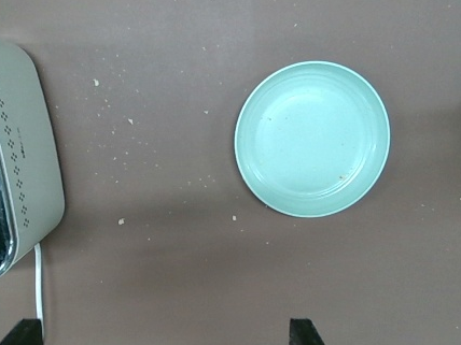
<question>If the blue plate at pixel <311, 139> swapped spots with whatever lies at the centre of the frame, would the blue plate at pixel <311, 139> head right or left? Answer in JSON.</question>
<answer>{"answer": "left"}</answer>
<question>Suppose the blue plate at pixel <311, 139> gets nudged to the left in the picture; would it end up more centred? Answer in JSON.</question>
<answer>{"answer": "yes"}</answer>
